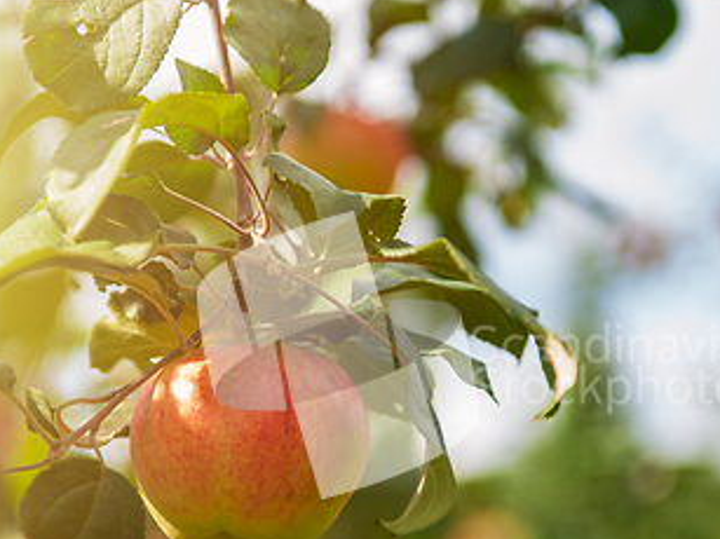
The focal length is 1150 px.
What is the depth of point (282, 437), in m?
0.381
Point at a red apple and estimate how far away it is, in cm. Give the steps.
Pixel: (247, 451)
Opposite edges: (137, 481), (367, 418)
Apparent span = sqrt((367 - 137)^2 + (481 - 418)^2) = 238 px
Real span: about 7.9 cm
Depth = focal length * real span / apparent span = 1150 * 7.9 / 238 = 38.2 cm
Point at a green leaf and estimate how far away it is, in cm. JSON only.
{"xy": [15, 263], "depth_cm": 28.2}
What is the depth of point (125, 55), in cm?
35.3
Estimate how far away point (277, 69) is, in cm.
38.5
